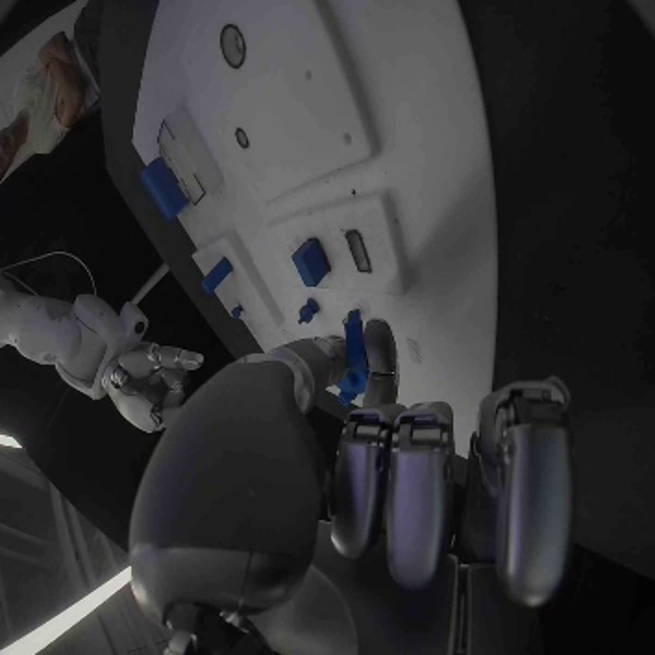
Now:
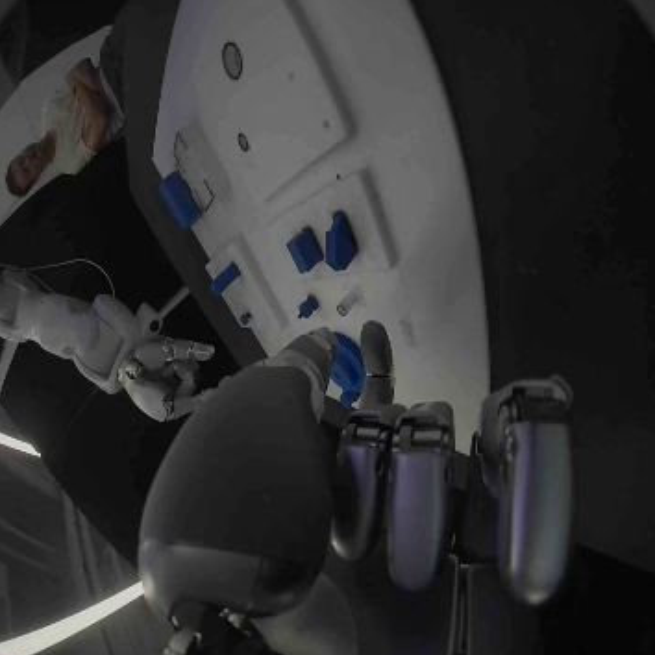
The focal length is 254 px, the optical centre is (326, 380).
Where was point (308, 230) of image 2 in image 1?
[315, 241]
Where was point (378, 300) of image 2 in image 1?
[386, 316]
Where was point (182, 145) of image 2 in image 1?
[168, 133]
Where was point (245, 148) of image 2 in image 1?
[244, 145]
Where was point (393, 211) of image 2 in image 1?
[412, 238]
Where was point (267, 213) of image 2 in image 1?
[266, 214]
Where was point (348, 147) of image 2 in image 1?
[370, 165]
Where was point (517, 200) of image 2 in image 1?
[543, 252]
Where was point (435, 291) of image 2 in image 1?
[448, 319]
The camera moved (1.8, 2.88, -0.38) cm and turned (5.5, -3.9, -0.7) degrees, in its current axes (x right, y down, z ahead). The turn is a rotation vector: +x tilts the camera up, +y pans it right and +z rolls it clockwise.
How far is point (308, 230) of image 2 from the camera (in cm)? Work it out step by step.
Match in image 1: (315, 241)
Lens distortion: too large to triangulate
Depth ≈ 17.4 cm
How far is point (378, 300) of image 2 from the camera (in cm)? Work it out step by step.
Match in image 1: (386, 316)
Lens distortion: too large to triangulate
Depth ≈ 18.9 cm
